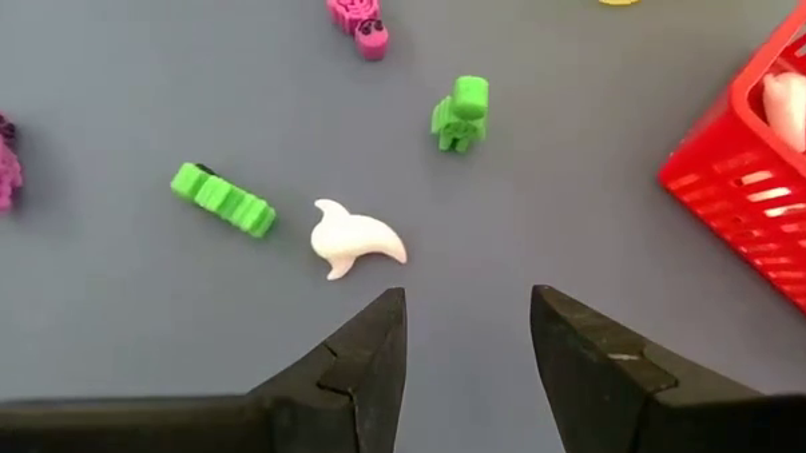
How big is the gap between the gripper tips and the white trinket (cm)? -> About 5.1 centimeters.
